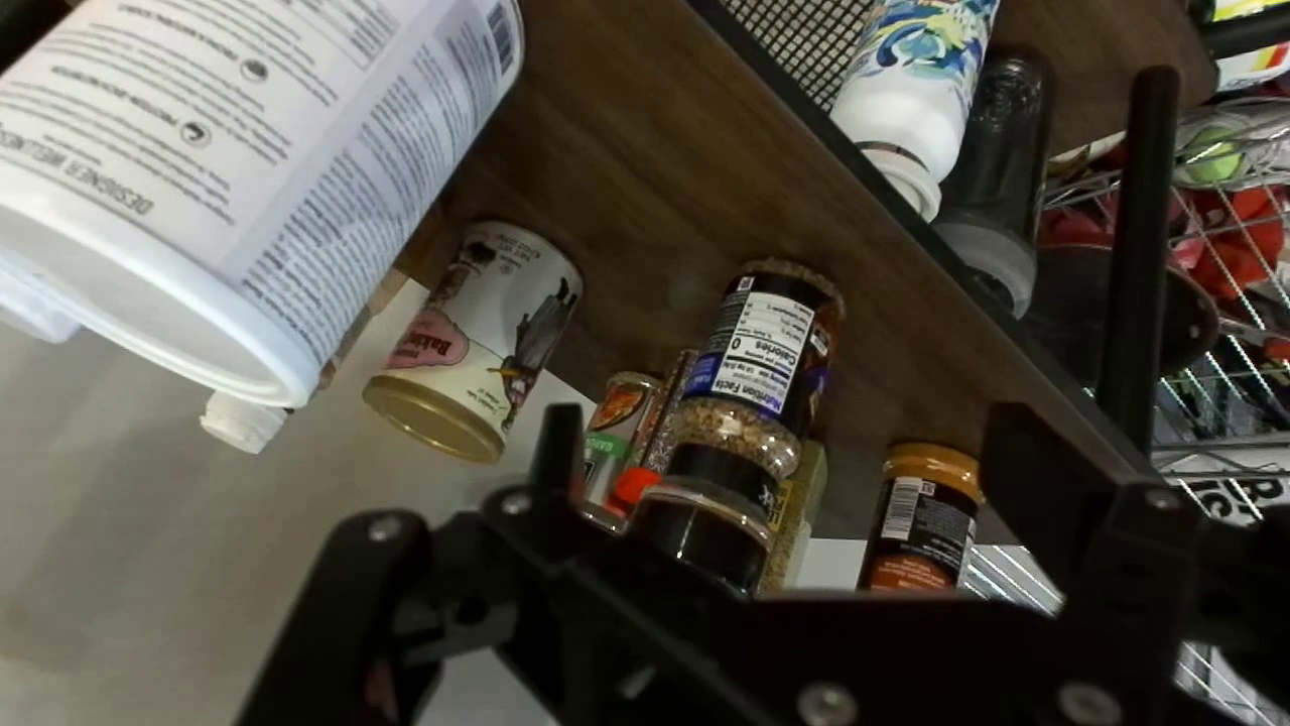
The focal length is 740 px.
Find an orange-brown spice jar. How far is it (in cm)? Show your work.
Position in the image: (919, 519)
Endpoints: (875, 511), (974, 535)
Size in the image = √((974 - 875)² + (535 - 511)²) = 102 px
Actual size ≈ 4.9 cm
Depth = focal length · actual size / size in the image = 740 · 4.9 / 102 = 35.5 cm
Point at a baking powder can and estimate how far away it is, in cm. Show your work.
Position in the image: (484, 332)
Endpoints: (424, 302), (537, 376)
Size in the image = √((537 - 424)² + (376 - 302)²) = 135 px
Actual size ≈ 6.2 cm
Depth = focal length · actual size / size in the image = 740 · 6.2 / 135 = 34.0 cm
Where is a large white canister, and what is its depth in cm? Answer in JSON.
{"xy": [251, 170], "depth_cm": 17.3}
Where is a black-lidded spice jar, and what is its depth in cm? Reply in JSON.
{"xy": [752, 347], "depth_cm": 28.5}
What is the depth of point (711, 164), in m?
0.27
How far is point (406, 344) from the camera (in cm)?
33.1
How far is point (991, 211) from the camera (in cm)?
49.7
